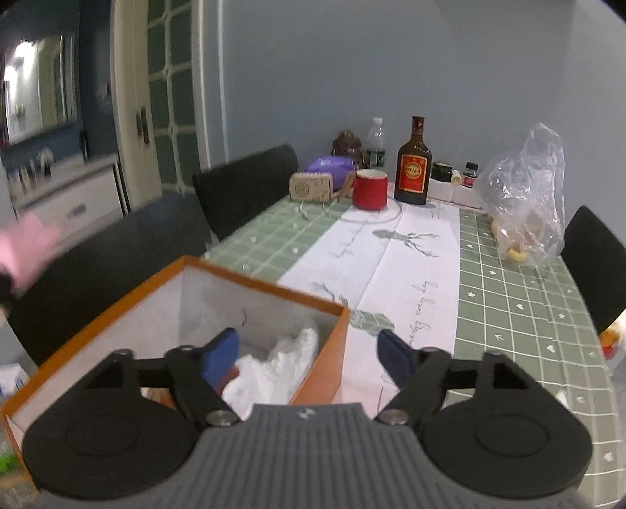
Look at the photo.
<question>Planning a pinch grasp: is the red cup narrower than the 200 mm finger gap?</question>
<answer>yes</answer>
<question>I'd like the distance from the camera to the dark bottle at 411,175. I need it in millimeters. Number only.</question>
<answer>747</answer>
